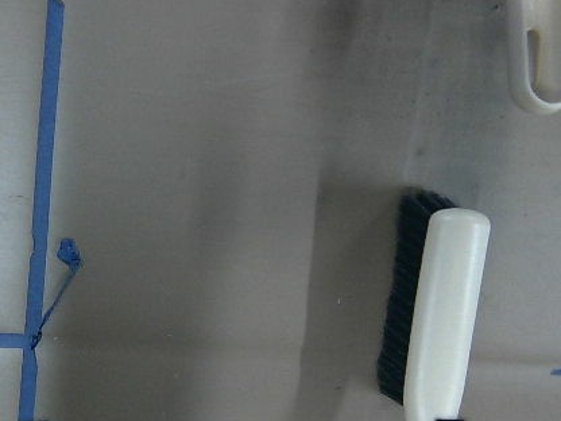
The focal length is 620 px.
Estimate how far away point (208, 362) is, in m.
0.424
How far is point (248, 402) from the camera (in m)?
0.433
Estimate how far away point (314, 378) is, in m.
0.436
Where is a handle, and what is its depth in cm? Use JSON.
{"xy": [456, 240], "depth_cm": 37.2}
